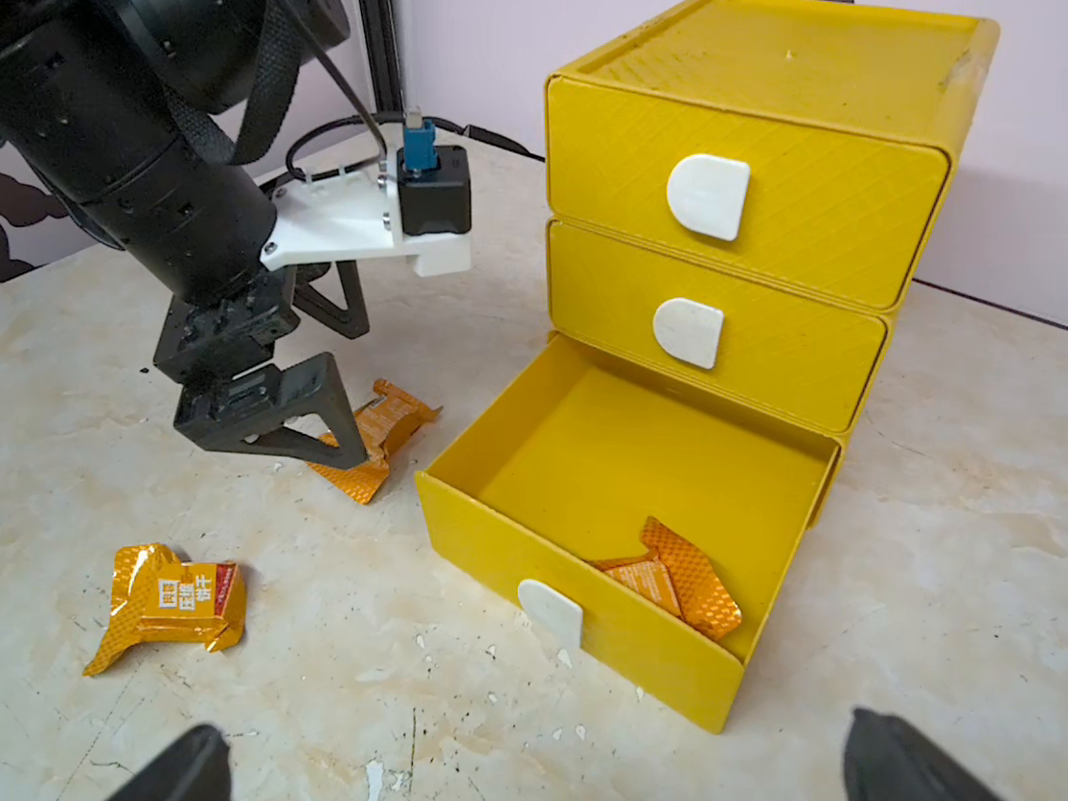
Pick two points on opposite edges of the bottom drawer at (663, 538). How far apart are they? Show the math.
Actual size ≈ 20.5 cm
Opposite edges: (450, 447), (778, 588)
Size in pixels = sqrt((778 - 450)^2 + (588 - 447)^2) = 357 px
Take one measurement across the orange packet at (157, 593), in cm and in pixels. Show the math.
Actual size ≈ 5.5 cm
Opposite edges: (148, 545), (166, 641)
Size in pixels = sqrt((166 - 148)^2 + (641 - 545)^2) = 98 px
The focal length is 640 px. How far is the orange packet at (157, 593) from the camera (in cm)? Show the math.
Distance from the camera = focal length * actual size / size in pixels = 640 * 5.5 / 98 = 35.9 cm
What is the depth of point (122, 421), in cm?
47.7
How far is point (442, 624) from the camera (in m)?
0.36
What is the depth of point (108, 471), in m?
0.44
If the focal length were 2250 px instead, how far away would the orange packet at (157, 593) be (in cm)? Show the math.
Distance from the camera = focal length * actual size / size in pixels = 2250 * 5.5 / 98 = 126.3 cm
